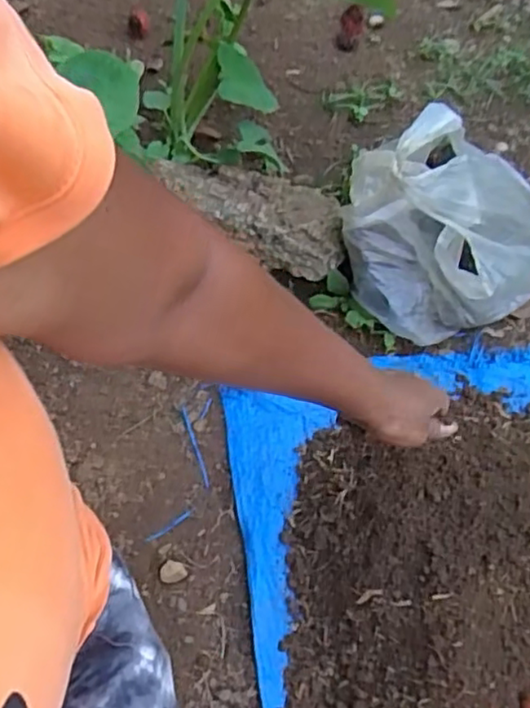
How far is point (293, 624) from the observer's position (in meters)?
0.685

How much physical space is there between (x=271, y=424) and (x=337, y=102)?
577mm

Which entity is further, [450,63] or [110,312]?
[450,63]

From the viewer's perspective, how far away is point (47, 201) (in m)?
0.173

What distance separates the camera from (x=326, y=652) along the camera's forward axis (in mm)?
659

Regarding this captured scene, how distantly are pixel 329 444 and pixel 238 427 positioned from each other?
0.362 feet

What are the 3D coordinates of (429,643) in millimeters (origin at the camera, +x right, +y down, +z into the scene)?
(151, 266, 600)

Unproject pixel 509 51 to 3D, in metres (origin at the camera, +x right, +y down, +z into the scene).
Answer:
(0.424, -0.524, 1.133)

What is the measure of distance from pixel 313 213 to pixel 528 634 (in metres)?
0.547

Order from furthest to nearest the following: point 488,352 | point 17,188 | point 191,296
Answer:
1. point 488,352
2. point 191,296
3. point 17,188

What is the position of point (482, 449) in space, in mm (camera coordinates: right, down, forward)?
(240, 105, 719)

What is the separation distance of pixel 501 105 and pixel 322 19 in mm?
363

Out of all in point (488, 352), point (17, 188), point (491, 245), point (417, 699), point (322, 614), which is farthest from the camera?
point (488, 352)

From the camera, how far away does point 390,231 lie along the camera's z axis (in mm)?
759

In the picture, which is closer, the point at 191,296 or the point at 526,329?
the point at 191,296

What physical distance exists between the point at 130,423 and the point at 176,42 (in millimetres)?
671

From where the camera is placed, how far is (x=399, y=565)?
0.644 meters

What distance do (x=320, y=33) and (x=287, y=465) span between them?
82.2cm

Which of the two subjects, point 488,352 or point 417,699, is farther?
point 488,352

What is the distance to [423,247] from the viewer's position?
777 mm

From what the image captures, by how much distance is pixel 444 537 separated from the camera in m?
0.648

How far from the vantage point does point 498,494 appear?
2.187 ft

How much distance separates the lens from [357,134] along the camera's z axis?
3.457 ft
